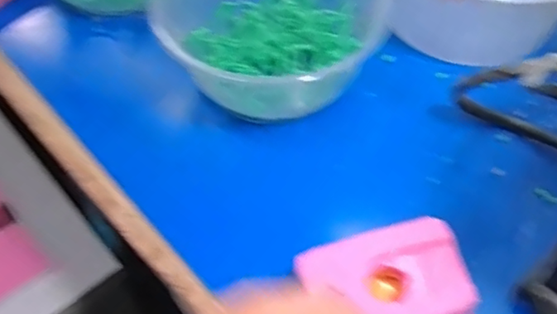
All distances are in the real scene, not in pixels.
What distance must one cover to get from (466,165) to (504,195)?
0.027m

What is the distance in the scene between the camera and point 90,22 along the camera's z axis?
1.401 ft

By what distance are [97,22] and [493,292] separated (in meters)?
0.318

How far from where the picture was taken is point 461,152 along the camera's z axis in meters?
0.338

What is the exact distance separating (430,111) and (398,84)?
0.092 feet

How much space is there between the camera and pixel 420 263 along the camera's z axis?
0.265 m

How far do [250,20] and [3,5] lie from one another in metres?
0.182

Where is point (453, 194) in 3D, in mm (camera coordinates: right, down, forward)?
(99, 21, 326)

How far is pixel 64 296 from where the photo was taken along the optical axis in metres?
0.463

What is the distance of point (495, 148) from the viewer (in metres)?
0.340

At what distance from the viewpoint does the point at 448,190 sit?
326 millimetres

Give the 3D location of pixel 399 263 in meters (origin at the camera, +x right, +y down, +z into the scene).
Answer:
(0.056, 0.048, 0.268)

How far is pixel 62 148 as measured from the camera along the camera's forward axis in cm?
35.0

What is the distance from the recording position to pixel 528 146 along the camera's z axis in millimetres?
342

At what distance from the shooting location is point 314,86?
34.7 cm

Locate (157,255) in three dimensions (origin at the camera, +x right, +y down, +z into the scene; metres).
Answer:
(-0.061, 0.050, 0.314)
